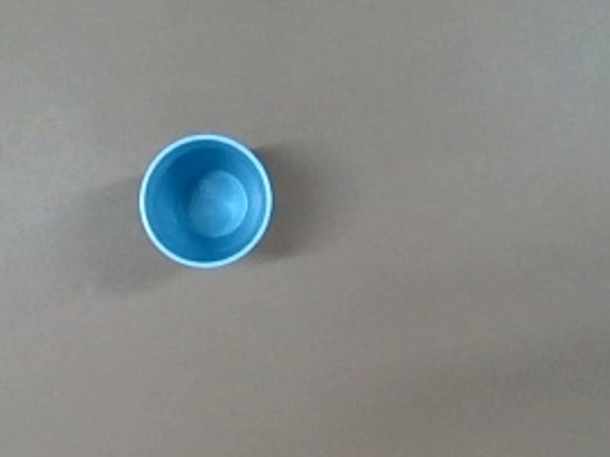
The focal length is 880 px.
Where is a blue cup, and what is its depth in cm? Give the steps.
Location: (208, 199)
Edges: (140, 201), (271, 201)
Size in pixels = 271 - 140 = 131 px
True size: about 8.5 cm
Distance from the camera = focal length * true size / size in pixels = 880 * 8.5 / 131 = 57.1 cm
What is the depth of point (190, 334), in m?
0.630
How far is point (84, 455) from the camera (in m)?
0.641
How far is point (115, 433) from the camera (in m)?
0.639
